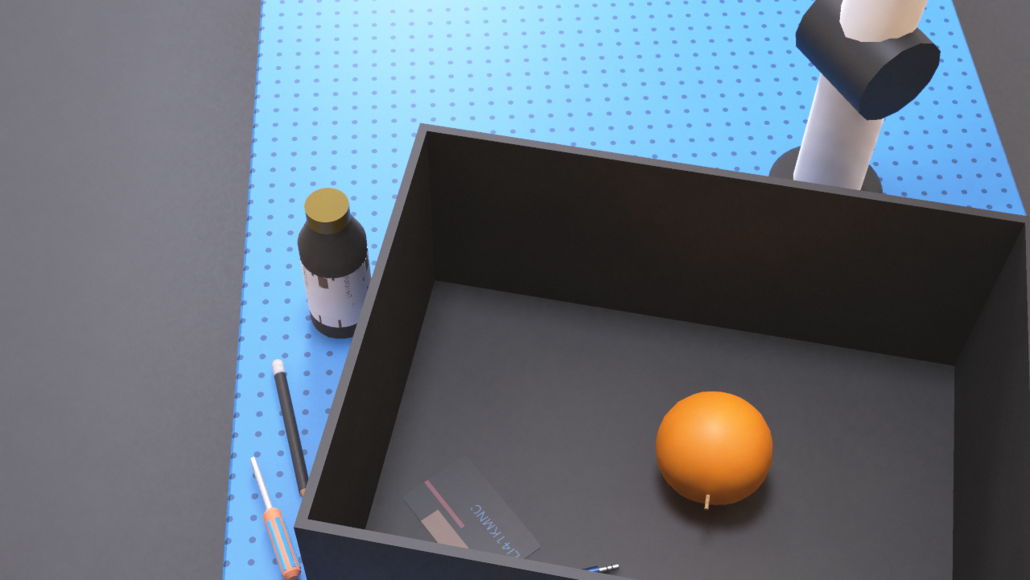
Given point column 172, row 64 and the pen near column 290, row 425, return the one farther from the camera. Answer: Point column 172, row 64.
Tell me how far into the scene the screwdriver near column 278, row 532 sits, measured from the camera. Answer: About 929 millimeters.
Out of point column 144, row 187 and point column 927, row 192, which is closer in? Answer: Point column 927, row 192.
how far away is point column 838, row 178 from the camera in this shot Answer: About 1039 millimeters.
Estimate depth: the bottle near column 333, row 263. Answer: About 962 millimeters.
